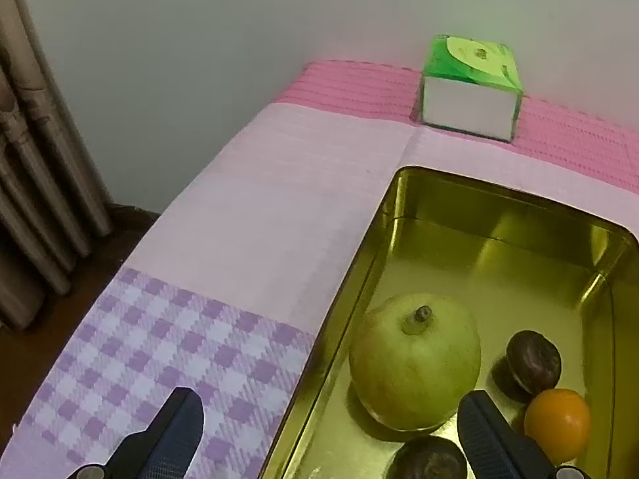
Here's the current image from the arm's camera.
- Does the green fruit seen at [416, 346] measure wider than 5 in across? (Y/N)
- N
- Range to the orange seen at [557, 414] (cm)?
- 16.7 cm
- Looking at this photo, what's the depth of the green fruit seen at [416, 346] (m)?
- 0.164 m
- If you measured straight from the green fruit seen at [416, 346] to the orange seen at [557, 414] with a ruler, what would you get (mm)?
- 84 mm
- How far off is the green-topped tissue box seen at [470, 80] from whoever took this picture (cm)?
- 31.9 cm
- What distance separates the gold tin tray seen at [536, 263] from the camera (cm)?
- 26.2 cm
